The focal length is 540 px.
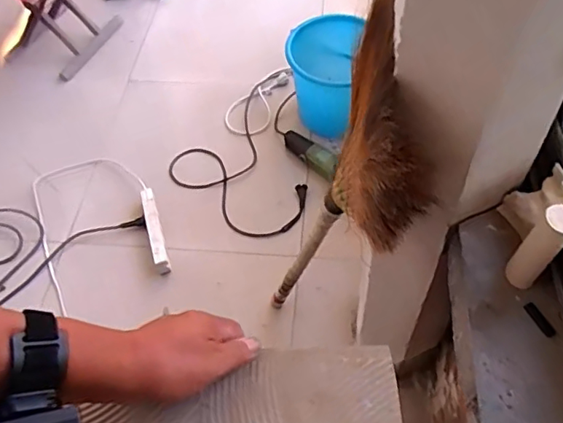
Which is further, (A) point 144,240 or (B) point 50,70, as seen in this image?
(B) point 50,70

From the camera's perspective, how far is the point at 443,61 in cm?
48.5

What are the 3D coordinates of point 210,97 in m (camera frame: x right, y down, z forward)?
(-0.216, -0.349, 1.650)

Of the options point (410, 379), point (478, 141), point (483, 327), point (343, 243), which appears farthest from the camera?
point (343, 243)

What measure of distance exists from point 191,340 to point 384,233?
0.20 m

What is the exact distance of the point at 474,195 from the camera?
0.62 meters

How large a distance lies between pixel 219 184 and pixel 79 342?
1.10m

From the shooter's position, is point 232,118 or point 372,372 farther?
point 232,118

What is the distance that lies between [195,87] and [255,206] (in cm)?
50.0

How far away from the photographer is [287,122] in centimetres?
152.0

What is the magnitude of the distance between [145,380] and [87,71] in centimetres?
152.7

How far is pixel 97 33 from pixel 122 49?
0.341 feet

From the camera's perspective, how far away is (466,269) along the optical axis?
2.053ft

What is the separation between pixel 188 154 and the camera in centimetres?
154.9

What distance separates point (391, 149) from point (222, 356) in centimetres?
24.6

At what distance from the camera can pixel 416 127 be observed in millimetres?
545

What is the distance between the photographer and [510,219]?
64.6cm

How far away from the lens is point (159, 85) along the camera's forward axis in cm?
172.4

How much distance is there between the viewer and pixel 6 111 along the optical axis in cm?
168.1

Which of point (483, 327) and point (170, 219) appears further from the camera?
point (170, 219)

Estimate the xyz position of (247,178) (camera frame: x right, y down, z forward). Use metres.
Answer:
(-0.091, -0.091, 1.485)

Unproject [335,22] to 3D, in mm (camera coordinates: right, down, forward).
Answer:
(141, -494, 1397)

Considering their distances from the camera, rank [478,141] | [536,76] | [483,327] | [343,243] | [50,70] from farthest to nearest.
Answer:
[50,70], [343,243], [483,327], [478,141], [536,76]
